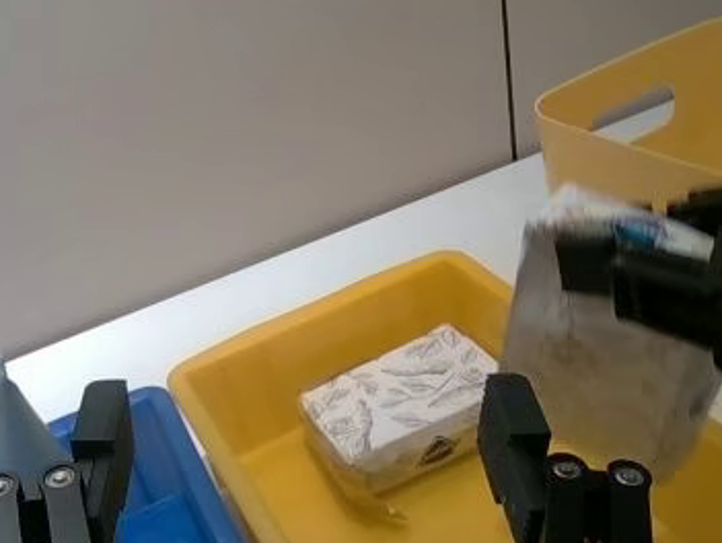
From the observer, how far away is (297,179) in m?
0.632

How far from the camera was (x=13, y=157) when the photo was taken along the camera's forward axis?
0.502 metres

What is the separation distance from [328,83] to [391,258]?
0.458 ft

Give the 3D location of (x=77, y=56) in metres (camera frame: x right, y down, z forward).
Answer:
(-0.180, -0.136, 0.502)

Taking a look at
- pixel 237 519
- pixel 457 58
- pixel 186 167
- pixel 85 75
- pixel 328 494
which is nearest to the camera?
pixel 237 519

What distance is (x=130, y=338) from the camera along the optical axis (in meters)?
0.566

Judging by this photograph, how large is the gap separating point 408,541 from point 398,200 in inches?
14.39

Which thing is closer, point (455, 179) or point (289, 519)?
point (289, 519)

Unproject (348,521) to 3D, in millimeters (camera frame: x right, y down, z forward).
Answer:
(-6, 122, 391)

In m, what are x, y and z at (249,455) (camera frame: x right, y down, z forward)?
(-0.060, 0.099, 0.430)

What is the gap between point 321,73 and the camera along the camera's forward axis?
607 mm

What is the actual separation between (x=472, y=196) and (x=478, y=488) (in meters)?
0.336

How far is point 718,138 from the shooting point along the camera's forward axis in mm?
598

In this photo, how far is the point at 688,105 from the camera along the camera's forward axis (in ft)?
1.938

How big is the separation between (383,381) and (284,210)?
243mm

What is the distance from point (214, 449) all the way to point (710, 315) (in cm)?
22.5

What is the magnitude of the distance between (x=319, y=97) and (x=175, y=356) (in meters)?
0.223

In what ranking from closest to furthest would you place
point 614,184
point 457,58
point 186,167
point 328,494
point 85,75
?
point 328,494 < point 614,184 < point 85,75 < point 186,167 < point 457,58

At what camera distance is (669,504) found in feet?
1.153

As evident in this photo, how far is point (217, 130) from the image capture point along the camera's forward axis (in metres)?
0.577

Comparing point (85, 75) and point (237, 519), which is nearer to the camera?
point (237, 519)

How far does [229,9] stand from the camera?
54.8 centimetres

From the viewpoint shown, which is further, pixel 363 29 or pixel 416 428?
pixel 363 29
